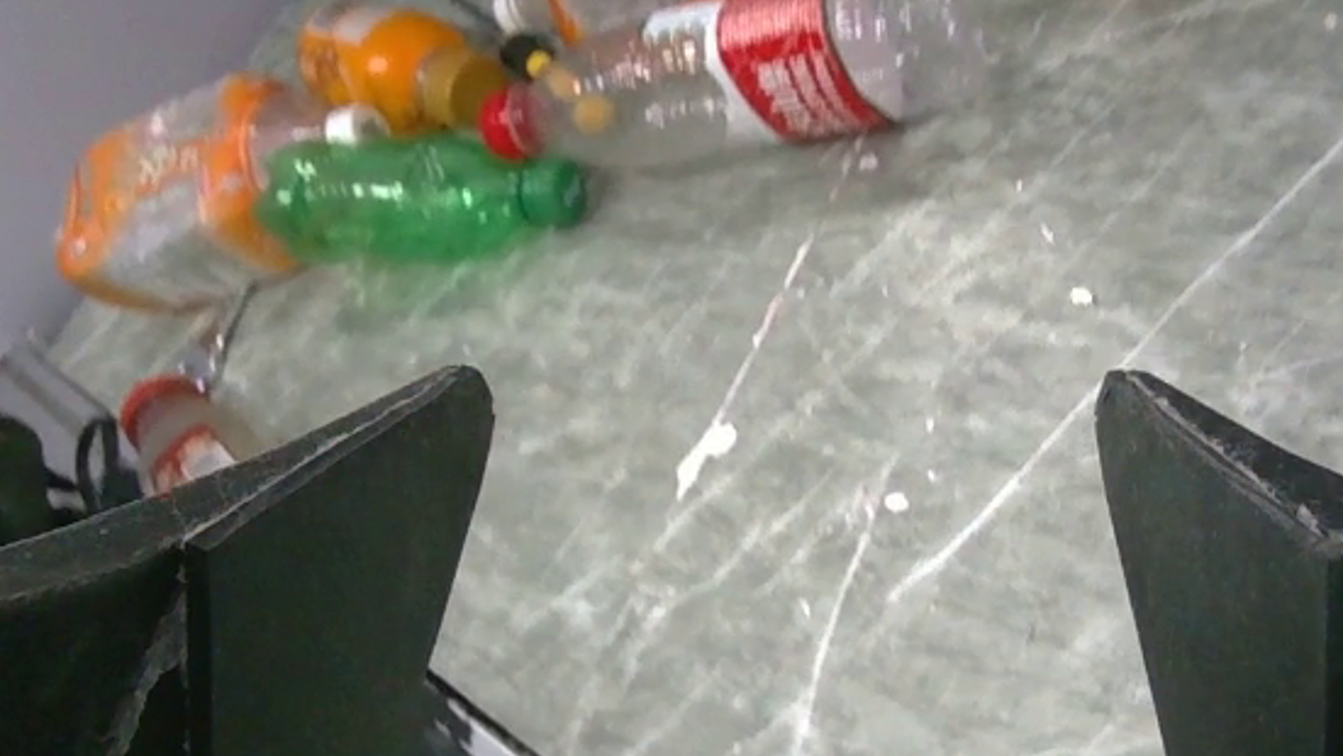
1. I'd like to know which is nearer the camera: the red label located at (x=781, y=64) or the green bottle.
The red label.
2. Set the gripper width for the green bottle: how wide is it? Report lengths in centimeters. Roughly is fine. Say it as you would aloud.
Six centimetres.
